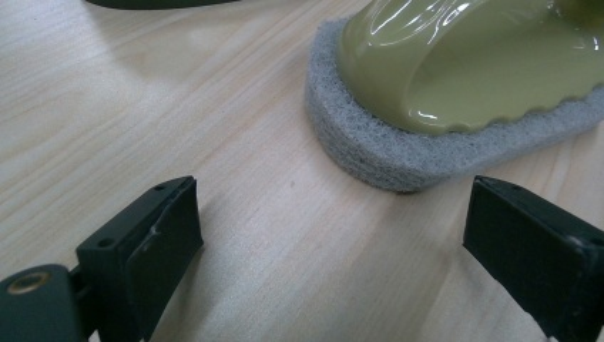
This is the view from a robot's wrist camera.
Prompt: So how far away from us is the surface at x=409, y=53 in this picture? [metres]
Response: 0.090 m

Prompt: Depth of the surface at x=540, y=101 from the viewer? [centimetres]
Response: 10.8 cm

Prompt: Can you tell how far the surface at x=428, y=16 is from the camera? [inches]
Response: 3.5 in

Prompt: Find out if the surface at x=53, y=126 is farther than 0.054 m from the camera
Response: Yep

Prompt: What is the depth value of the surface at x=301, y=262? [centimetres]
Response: 9.7 cm

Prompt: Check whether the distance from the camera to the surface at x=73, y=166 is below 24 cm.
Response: Yep

